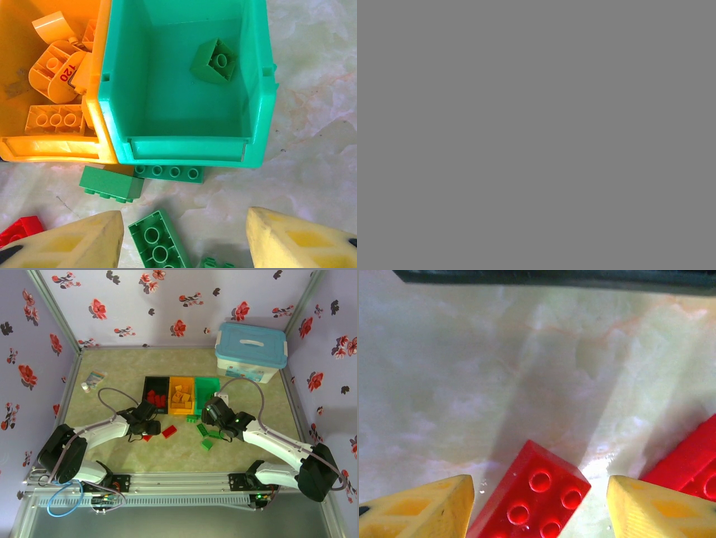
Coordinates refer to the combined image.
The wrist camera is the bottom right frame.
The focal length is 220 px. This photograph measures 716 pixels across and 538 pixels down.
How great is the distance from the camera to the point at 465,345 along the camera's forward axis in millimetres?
98

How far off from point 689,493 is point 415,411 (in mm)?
131

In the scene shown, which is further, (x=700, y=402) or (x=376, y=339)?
(x=700, y=402)

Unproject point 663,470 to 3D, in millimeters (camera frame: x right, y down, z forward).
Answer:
(67, 35, 115)

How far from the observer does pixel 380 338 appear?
0.09 metres

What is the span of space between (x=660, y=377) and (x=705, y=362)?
0.03m

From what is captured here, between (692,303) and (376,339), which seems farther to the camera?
(692,303)

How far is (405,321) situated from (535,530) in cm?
10.5

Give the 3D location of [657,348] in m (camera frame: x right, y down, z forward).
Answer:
(0.062, -0.029, 0.113)

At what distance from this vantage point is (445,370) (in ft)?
0.32

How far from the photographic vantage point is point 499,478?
0.11 m

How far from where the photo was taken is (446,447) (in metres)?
0.10

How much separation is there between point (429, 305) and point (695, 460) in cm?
14.2

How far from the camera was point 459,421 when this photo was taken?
102 mm

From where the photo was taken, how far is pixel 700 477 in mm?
100

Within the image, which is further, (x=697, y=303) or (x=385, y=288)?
(x=697, y=303)

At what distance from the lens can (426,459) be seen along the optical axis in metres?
0.10

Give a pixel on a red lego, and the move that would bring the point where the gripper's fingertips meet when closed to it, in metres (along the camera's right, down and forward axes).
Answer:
[532, 504], offset (-0.003, 0.013, -0.003)
